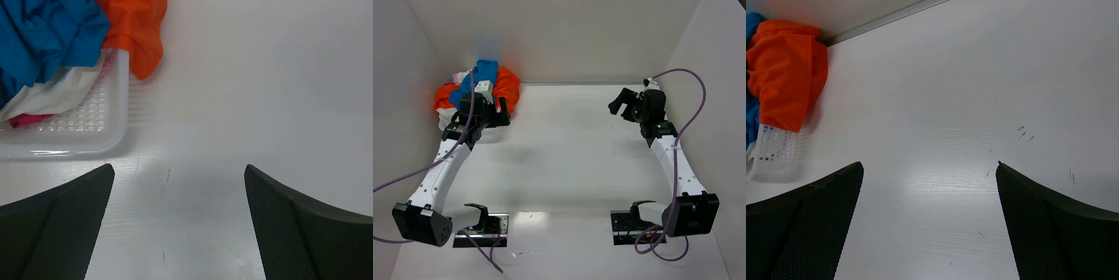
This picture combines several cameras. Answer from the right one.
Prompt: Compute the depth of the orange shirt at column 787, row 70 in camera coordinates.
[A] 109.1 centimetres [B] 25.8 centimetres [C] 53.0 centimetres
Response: [C] 53.0 centimetres

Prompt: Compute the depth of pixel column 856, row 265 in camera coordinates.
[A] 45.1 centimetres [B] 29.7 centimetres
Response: [A] 45.1 centimetres

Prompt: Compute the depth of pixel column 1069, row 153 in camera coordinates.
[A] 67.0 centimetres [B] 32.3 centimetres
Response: [B] 32.3 centimetres

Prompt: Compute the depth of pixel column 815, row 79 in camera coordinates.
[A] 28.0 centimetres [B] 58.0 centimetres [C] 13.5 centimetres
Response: [B] 58.0 centimetres

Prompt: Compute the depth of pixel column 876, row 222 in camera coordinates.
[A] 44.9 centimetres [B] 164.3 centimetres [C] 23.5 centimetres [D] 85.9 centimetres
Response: [A] 44.9 centimetres

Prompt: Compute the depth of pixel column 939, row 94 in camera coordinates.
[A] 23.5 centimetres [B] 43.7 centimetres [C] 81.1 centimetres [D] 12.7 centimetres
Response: [B] 43.7 centimetres

